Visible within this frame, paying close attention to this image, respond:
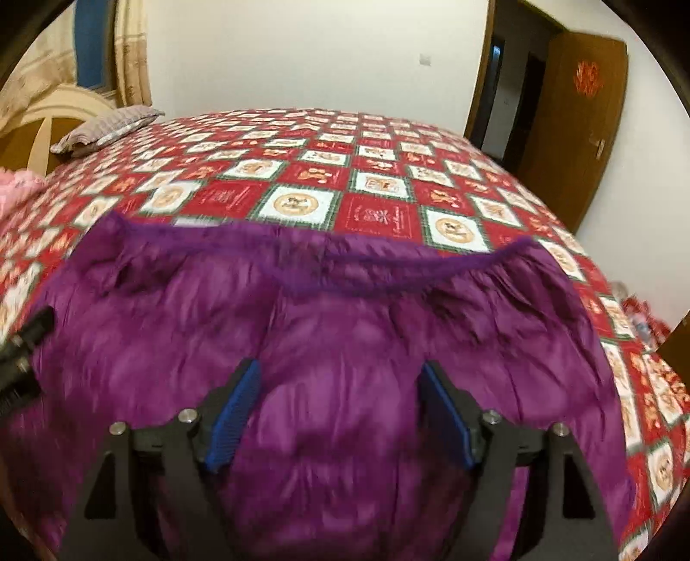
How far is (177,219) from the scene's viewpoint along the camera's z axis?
25.7 centimetres

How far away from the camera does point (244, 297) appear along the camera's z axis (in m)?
0.15

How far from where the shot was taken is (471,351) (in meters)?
0.13

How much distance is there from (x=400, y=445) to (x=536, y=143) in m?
2.67

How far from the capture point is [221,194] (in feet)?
0.97

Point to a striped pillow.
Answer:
[104, 130]

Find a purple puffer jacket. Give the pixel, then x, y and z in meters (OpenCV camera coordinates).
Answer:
[345,311], at (0.005, 0.009, 0.147)

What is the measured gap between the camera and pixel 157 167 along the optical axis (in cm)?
40.0

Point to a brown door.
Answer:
(582, 112)

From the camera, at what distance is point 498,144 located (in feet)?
9.05

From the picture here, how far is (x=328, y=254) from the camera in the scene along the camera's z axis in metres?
0.18

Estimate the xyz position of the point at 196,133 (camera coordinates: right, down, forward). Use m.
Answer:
(-0.404, -0.463, 0.576)

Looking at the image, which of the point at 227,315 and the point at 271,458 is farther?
the point at 227,315

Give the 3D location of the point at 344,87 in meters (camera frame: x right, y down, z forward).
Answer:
(0.050, -1.398, 1.379)

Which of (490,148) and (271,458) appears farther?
(490,148)

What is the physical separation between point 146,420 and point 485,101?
154.60 inches

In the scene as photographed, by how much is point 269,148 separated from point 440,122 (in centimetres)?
179.3

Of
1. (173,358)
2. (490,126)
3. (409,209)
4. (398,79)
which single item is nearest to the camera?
(173,358)

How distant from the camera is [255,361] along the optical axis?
104 millimetres

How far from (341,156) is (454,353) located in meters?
0.42
